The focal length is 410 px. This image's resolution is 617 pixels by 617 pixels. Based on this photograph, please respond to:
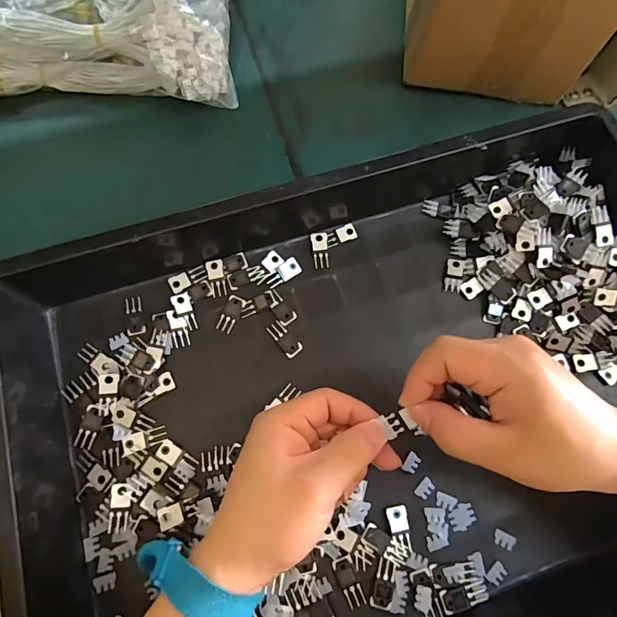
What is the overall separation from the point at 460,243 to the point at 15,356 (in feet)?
1.313

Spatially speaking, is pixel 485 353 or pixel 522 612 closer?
pixel 485 353

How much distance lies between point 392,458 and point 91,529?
9.47 inches

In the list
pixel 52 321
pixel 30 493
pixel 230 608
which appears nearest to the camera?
pixel 230 608

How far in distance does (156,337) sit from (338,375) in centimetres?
16.3

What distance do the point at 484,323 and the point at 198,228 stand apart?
283 millimetres

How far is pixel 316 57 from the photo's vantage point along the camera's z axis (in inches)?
18.41

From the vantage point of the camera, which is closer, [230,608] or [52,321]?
[230,608]

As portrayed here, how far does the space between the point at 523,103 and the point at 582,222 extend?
7.56 inches

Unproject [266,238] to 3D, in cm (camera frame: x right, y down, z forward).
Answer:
(-4.0, -6.7, 39.3)

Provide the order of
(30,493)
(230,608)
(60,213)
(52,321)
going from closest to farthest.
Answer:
(230,608) < (30,493) < (52,321) < (60,213)

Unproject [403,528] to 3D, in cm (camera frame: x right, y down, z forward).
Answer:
(7.4, 17.2, 32.1)

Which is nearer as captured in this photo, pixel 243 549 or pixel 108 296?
pixel 243 549

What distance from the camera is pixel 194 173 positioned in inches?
16.95

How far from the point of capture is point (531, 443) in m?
0.211

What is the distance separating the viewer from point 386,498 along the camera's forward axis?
32.9 cm

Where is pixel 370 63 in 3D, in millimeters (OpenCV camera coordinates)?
(70, -277, 465)

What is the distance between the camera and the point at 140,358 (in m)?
0.351

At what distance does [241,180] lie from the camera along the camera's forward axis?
428mm

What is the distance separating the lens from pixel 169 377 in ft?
1.156

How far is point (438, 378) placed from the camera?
0.231 m

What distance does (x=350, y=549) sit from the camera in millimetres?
313

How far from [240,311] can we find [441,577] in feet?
0.875
